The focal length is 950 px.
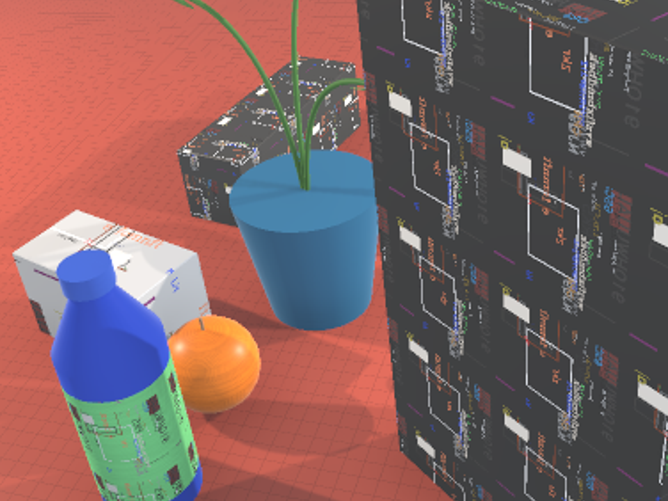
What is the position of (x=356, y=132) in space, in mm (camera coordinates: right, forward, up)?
(22, 965, 120)

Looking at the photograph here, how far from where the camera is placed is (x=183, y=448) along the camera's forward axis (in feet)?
1.877

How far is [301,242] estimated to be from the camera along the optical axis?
0.651 meters

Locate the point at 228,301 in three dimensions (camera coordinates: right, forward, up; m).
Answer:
(-0.085, 0.758, -0.040)

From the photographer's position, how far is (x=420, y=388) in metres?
0.549

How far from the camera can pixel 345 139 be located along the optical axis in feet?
3.124

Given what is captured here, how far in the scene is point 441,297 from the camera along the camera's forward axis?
19.14 inches

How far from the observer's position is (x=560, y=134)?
1.187 ft

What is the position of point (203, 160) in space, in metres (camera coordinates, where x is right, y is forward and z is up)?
(-0.113, 0.818, 0.078)

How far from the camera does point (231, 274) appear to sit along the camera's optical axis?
2.583 feet

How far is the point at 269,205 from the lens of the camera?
677 millimetres

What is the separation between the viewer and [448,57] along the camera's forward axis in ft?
1.309

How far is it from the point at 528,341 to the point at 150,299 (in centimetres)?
30.4
